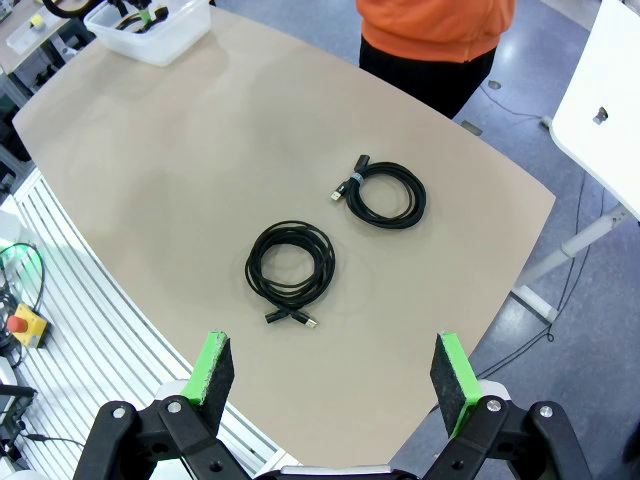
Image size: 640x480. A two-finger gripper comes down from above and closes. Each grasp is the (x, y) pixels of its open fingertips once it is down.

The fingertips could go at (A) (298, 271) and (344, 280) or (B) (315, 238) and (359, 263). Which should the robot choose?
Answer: A

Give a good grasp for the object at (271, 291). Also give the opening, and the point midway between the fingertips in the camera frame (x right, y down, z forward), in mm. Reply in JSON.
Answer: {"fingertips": [[291, 269], [339, 298]], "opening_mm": 81, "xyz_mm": [-8, 51, 515]}

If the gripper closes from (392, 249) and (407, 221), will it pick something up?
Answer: No

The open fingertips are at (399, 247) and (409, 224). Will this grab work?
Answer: No

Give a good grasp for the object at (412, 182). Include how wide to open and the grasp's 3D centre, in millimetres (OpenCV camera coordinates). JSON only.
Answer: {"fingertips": [[381, 235], [392, 213]], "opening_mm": 41, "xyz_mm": [100, -36, 540]}

